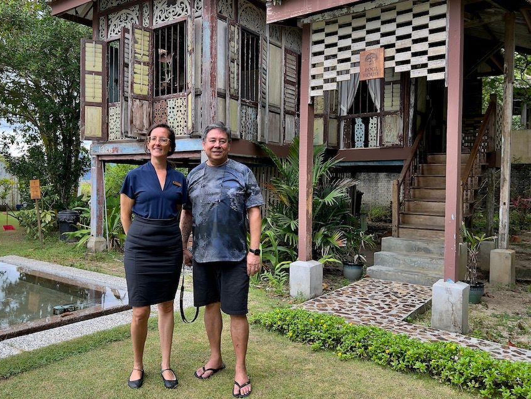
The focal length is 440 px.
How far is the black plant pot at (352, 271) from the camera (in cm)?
672.3
